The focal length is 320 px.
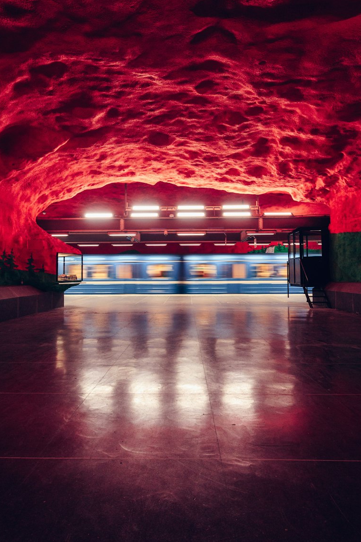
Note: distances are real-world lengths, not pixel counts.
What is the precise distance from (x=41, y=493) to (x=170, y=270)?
15.2 meters

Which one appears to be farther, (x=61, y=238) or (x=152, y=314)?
(x=61, y=238)

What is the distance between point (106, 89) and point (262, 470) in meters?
5.13

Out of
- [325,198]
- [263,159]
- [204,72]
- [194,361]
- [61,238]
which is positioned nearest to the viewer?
[194,361]

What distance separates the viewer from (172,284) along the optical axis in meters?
16.6

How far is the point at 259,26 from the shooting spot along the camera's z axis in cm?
360

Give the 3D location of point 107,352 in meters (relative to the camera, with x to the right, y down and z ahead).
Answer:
(-0.98, 1.09, 4.25)

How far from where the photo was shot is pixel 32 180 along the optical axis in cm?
786

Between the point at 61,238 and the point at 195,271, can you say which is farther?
the point at 195,271

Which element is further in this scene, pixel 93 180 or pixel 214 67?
pixel 93 180

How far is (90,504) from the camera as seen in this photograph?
143 centimetres

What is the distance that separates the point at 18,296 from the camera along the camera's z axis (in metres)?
7.78

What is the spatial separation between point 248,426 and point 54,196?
876 centimetres

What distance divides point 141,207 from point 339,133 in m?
7.80

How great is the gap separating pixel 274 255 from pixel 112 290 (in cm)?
884

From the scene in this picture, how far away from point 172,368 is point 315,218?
9.61 meters

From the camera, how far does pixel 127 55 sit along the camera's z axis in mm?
3991

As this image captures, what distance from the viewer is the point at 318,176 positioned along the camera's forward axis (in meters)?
8.36

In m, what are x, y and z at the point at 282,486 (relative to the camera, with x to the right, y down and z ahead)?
(0.50, 1.05, 1.54)

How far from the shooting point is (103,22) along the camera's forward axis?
11.4ft

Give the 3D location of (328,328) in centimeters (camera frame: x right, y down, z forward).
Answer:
(285, 111, 608)

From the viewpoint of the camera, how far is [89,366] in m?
3.55

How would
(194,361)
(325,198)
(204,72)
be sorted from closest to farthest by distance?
(194,361)
(204,72)
(325,198)
